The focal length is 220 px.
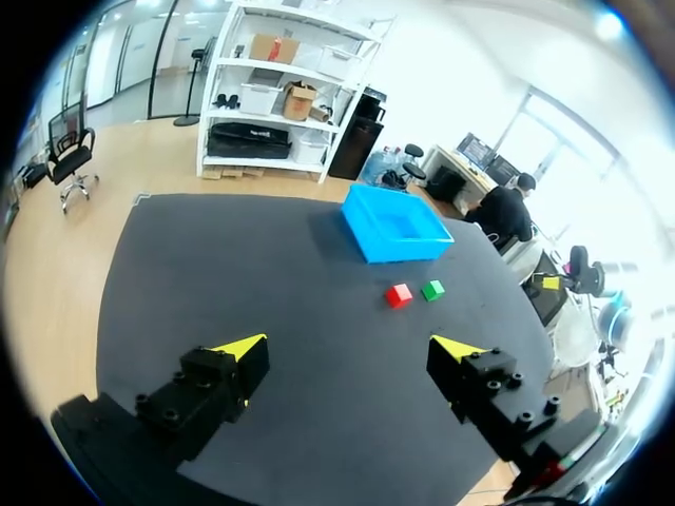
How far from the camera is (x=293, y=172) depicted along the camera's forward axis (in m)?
1.931

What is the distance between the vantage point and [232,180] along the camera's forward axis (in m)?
1.535

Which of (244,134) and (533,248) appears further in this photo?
(533,248)

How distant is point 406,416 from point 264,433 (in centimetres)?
19.0

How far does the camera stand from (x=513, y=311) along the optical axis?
546mm

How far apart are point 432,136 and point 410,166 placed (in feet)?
1.941

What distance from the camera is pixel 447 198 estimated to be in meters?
2.929

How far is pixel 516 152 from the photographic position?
2.144m

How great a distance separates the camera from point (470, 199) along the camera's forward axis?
2.712 metres

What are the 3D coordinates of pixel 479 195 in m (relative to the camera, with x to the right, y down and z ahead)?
(1.813, -0.860, 2.590)

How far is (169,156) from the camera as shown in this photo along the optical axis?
141.0 cm

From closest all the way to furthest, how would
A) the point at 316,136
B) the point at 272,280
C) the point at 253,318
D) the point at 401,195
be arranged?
the point at 253,318, the point at 272,280, the point at 401,195, the point at 316,136

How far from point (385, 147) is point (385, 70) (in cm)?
85.8

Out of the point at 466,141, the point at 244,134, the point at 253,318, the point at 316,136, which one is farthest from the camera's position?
the point at 466,141

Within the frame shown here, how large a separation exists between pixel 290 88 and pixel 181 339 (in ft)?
5.465

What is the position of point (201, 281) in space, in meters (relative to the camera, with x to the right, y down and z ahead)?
(-0.197, 0.033, 0.253)

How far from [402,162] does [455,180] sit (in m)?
0.909

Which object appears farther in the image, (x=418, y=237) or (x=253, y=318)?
(x=418, y=237)

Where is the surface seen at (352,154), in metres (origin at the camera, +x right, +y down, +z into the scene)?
(0.049, -0.999, 1.982)

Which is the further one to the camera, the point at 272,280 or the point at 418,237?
the point at 418,237

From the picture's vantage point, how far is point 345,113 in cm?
152.7

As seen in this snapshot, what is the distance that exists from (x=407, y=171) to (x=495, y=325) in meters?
2.128

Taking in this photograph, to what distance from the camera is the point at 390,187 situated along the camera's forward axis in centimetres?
212.5
